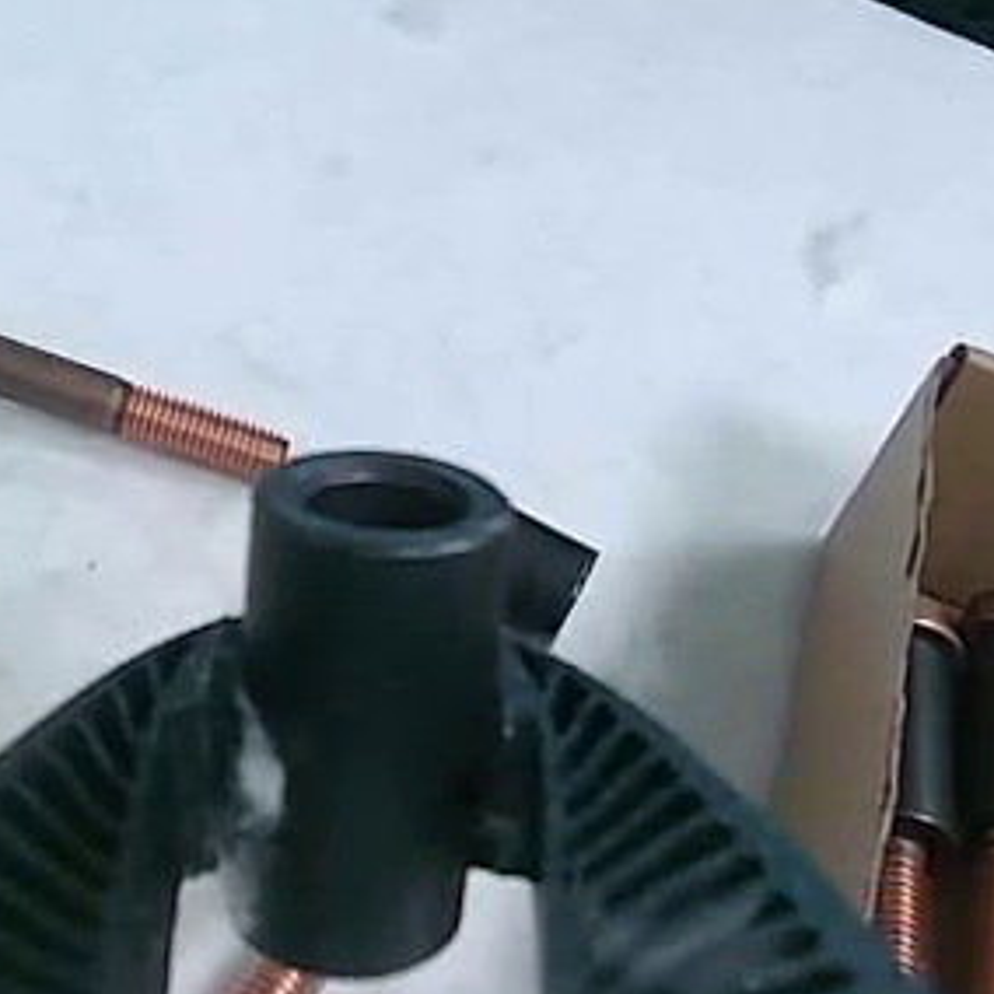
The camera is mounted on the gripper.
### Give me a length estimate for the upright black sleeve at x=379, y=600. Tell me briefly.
Best guess, 4.4 cm.

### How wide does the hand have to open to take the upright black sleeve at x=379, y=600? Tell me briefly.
roughly 2.0 cm

